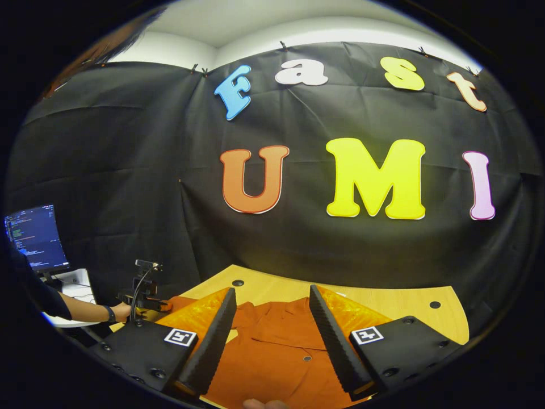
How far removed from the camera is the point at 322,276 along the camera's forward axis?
26.60 inches

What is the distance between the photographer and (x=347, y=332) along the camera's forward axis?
69mm

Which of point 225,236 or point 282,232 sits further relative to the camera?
point 225,236

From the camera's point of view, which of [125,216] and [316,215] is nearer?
[316,215]

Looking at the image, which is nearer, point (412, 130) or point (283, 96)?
point (412, 130)

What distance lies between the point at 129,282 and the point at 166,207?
2.075 feet

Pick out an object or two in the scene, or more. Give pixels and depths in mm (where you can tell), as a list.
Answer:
- light wooden table (395,298): 485 mm
- lit computer screen (34,236)
- rust-orange shirt (277,353)

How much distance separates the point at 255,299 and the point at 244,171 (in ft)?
1.946

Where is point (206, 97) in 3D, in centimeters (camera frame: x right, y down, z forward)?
(-35.8, -66.7, 78.6)

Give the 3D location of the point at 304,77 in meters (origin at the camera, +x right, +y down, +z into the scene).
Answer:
(0.145, -0.660, 0.629)

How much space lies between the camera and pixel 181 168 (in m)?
0.814

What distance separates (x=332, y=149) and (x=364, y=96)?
1.041 feet

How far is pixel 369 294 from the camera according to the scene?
0.549m

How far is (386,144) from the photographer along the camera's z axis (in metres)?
0.527

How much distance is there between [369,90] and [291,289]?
1.000m

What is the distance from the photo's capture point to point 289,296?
0.627 m

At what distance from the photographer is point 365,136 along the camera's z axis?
0.559m

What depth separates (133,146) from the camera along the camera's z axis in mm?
708
